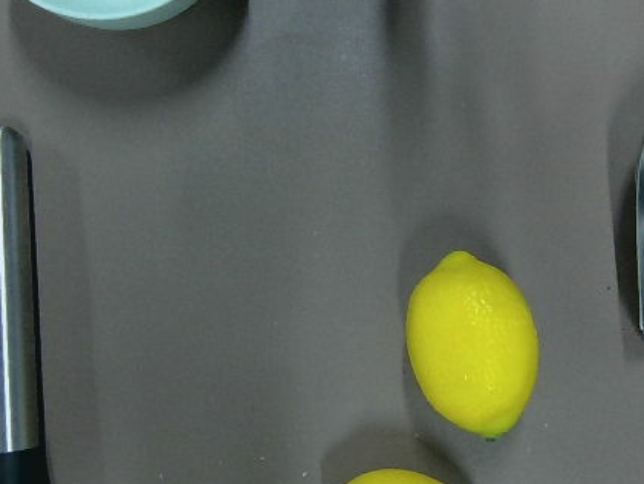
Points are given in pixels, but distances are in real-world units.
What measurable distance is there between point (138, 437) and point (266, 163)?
16.6cm

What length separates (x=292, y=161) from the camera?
1.311ft

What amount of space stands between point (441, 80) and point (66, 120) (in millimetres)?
212

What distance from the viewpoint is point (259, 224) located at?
15.60 inches

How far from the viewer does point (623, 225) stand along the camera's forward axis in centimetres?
38.9

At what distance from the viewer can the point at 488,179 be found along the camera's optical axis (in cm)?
39.5

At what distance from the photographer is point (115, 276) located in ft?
1.297

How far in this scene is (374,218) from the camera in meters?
0.394

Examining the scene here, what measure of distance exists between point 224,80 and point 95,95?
73 mm

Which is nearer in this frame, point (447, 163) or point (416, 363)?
point (416, 363)

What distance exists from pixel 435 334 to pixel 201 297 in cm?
13.5

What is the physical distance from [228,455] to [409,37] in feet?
0.833

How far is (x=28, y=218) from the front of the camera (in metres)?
0.395

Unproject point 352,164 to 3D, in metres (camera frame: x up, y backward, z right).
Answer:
(0.043, -0.398, 0.017)

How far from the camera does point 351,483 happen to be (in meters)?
0.347

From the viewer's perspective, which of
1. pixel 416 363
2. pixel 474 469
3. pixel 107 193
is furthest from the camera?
pixel 107 193

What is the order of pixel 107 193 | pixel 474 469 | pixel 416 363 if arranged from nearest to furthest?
1. pixel 416 363
2. pixel 474 469
3. pixel 107 193

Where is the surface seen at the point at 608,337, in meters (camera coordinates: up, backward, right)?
(-0.053, -0.382, 0.158)

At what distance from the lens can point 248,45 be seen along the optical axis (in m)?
0.408

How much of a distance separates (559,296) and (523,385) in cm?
7.7

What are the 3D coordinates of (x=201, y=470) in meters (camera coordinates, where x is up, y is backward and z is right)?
(-0.124, -0.381, -0.065)

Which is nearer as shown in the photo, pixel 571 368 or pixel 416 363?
pixel 416 363

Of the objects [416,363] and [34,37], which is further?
[34,37]
